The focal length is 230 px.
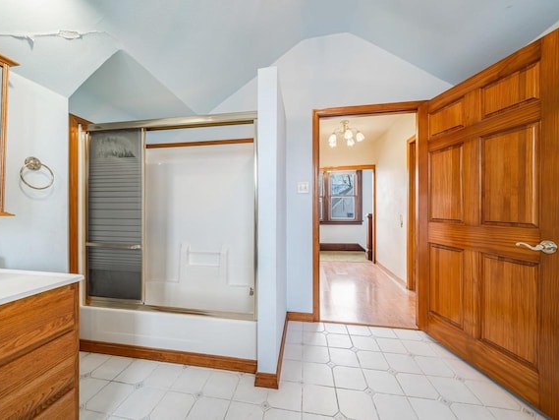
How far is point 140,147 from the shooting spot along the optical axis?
5.55 feet

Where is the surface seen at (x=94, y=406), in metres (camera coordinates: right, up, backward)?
(-1.00, -1.06, -1.17)

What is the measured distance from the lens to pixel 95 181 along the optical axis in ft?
5.69

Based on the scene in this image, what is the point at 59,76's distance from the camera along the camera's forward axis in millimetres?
1266

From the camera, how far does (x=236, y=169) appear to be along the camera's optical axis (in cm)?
231

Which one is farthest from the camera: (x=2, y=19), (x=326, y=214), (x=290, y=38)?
(x=326, y=214)

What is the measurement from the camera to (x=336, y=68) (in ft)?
7.29

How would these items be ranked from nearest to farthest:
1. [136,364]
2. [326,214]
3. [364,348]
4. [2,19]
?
[2,19] < [136,364] < [364,348] < [326,214]

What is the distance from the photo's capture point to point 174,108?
6.98 ft

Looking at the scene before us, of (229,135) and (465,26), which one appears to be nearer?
(465,26)

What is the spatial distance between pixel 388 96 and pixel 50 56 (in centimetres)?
249

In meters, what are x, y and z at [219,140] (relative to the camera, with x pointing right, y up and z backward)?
(-0.63, 0.72, -2.30)

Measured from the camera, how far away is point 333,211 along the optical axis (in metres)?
6.31

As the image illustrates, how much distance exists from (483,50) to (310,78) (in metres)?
1.29

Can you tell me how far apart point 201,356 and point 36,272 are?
1.06 meters

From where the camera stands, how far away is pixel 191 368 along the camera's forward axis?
58.8 inches

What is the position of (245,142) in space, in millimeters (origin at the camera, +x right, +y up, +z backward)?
(-358, 686, -2268)

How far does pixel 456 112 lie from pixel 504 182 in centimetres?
64

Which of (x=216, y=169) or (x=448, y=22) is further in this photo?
(x=216, y=169)

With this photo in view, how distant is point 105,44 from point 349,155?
14.1 ft

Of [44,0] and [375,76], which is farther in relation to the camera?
[375,76]

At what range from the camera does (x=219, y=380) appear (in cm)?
140

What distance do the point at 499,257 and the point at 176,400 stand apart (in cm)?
209
